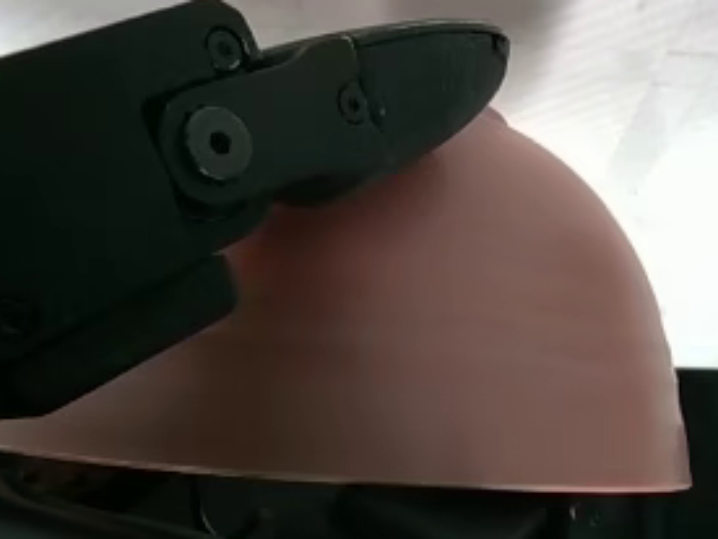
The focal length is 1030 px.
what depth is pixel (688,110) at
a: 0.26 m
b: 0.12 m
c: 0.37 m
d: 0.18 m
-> a: 0.26 m
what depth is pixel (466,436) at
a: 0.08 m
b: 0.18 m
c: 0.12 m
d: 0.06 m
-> c: 0.12 m
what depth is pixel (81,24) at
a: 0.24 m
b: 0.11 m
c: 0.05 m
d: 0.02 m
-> a: 0.24 m
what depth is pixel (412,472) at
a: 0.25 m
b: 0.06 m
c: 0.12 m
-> c: 0.12 m
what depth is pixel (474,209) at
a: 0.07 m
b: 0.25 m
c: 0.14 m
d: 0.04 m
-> c: 0.14 m
